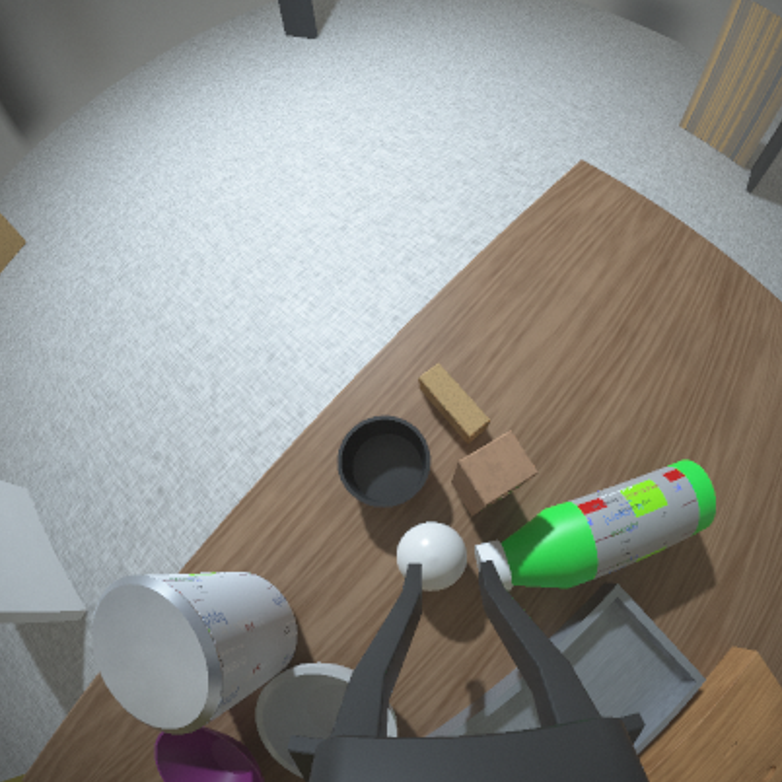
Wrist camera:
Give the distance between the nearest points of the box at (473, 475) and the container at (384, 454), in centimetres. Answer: 1.4 centimeters.
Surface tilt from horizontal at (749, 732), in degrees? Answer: 0°.
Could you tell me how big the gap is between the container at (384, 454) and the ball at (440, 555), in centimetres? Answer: 1.5 centimeters.
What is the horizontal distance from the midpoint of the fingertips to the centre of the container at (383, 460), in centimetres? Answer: 7.3 centimeters.
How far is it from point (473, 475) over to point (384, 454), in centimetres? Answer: 8.5 centimeters.
